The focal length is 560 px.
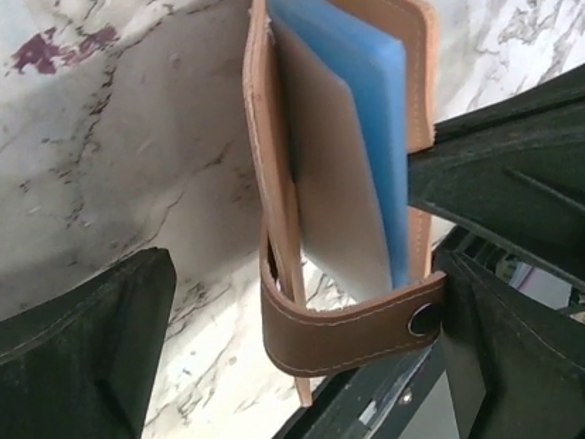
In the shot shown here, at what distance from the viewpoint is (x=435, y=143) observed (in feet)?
0.534

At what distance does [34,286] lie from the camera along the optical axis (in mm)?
145

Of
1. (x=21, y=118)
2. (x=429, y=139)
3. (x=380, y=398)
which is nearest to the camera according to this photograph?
(x=21, y=118)

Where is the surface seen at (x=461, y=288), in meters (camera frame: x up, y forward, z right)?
(-0.016, 0.125, 0.039)

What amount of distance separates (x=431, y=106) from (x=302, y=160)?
3.9 centimetres

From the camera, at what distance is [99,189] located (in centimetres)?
14.9

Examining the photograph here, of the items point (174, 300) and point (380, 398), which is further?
point (380, 398)

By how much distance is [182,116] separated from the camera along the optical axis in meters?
0.161

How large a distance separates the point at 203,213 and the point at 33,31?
0.252 feet

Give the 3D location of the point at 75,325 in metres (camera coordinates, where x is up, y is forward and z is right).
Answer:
(-0.018, 0.098, -0.037)

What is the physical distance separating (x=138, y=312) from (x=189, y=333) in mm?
73

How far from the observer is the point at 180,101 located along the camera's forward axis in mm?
159

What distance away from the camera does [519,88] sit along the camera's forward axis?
0.375 metres

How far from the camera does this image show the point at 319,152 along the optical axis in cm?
14.8

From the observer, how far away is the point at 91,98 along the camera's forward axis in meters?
0.138

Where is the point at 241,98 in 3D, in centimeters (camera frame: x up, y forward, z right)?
(3.9, 17.6, -1.6)

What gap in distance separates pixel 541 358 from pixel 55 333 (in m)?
0.076

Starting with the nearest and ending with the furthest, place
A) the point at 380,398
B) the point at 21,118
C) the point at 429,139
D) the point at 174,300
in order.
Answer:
the point at 21,118 < the point at 429,139 < the point at 174,300 < the point at 380,398

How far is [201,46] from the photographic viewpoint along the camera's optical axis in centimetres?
15.7

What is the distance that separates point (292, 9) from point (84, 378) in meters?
0.097

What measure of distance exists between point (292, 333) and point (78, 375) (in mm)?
48

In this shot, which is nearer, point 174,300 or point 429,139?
point 429,139

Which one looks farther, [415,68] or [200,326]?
[200,326]
